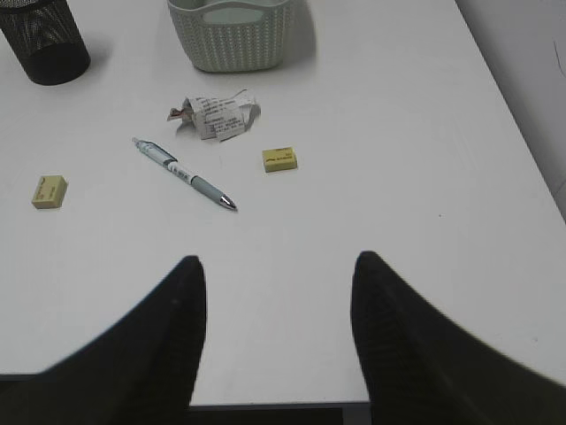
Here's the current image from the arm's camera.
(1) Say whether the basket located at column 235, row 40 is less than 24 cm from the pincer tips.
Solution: no
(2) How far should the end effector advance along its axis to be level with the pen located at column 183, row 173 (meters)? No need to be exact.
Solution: 0.31 m
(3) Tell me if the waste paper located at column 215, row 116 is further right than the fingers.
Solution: no
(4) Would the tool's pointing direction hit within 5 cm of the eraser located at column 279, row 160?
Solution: no
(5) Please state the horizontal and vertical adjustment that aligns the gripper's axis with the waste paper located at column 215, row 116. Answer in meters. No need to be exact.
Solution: left: 0.06 m, down: 0.04 m
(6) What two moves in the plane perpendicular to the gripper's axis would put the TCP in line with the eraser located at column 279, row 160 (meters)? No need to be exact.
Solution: right: 0.01 m, down: 0.08 m
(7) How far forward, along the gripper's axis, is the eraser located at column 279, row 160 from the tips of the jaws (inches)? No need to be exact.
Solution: 12 in
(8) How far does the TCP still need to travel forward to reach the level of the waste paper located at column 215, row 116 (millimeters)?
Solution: 351 mm
